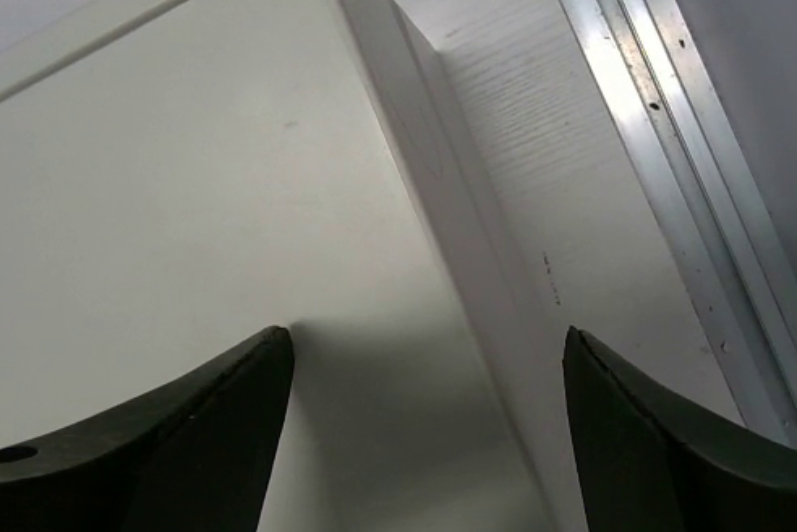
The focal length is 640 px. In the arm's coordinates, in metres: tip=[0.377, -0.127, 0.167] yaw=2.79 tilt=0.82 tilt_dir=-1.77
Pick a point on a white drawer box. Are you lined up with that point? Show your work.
White drawer box: pixel (229, 150)
Going straight down, the gripper lands at: (427, 343)
Error right in the image ≈ -0.045 m
Error up in the image ≈ 0.044 m
Image right, in the arm's axes = (cos(yaw), sin(yaw)) = (cos(2.79), sin(2.79)) = (-0.939, 0.344)
Image up, in the arm's axes = (-sin(yaw), cos(yaw)) = (-0.344, -0.939)
Move = error right × image right + error up × image up = -0.045 × (-0.939, 0.344) + 0.044 × (-0.344, -0.939) = (0.027, -0.057) m
Target = tip + move = (0.377, -0.127) + (0.027, -0.057) = (0.404, -0.184) m
Length of the move = √(0.027² + (-0.057)²) = 0.063 m
Lined up (within 0.02 m)? 0.063 ≥ 0.02, so no
